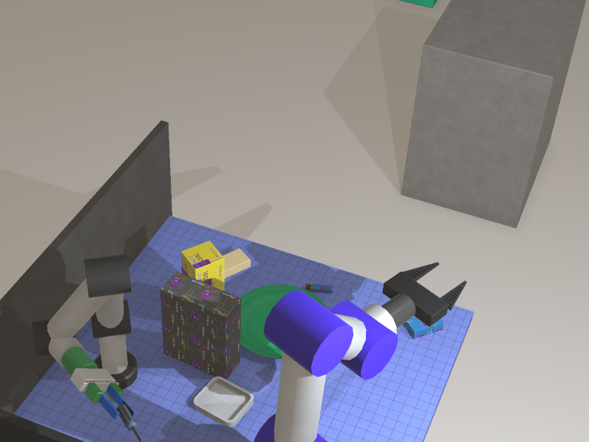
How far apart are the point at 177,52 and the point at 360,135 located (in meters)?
0.99

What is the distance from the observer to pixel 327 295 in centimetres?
254.9

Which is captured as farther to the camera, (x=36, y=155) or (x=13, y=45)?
(x=13, y=45)

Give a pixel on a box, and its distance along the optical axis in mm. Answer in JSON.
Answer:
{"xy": [201, 325], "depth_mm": 2252}

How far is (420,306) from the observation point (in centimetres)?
208.2

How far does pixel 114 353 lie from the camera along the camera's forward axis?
2.24 m

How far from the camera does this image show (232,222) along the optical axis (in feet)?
12.69

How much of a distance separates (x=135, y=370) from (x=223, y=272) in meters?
0.30

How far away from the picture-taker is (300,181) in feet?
13.34

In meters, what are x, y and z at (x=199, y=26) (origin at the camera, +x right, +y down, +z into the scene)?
(-0.444, -0.910, 4.900)

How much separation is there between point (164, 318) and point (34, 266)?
1.024ft

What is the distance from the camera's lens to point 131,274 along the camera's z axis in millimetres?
2574

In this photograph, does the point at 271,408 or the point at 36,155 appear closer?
the point at 271,408

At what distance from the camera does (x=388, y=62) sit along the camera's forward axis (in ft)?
15.56

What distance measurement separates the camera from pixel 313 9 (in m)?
5.07

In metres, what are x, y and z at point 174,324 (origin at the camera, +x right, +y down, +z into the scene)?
(-0.263, 0.228, 2.297)

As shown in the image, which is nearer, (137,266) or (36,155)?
(137,266)

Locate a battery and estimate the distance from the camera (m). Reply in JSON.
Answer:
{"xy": [319, 288], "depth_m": 2.545}

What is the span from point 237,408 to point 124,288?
1.517ft
